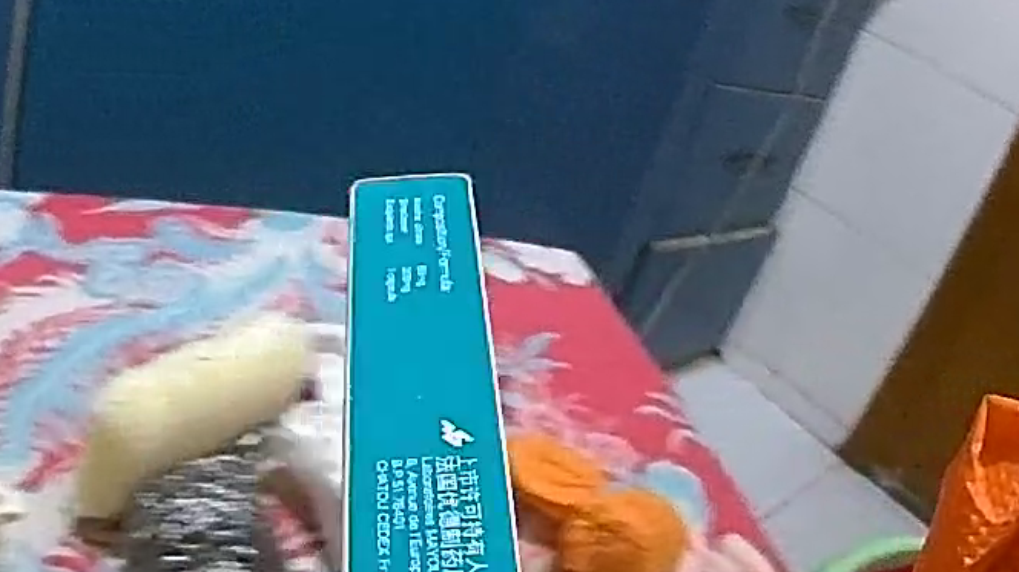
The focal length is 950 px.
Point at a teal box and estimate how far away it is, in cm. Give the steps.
Pixel: (432, 569)
Opposite edges: (346, 509), (511, 509)
Size in pixels = 511 - 346 = 165 px
True size: about 1.8 cm
Distance = focal length * true size / size in pixels = 950 * 1.8 / 165 = 10.4 cm
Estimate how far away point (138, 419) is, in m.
0.23
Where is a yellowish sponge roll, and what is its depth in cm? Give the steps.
Pixel: (201, 396)
Opposite edges: (154, 358), (213, 452)
Size in pixels = sqrt((213 - 154)^2 + (452 - 358)^2) = 111 px
True size: about 3.0 cm
Distance = focal length * true size / size in pixels = 950 * 3.0 / 111 = 25.7 cm
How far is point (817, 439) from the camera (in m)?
1.54
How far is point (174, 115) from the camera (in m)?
0.66
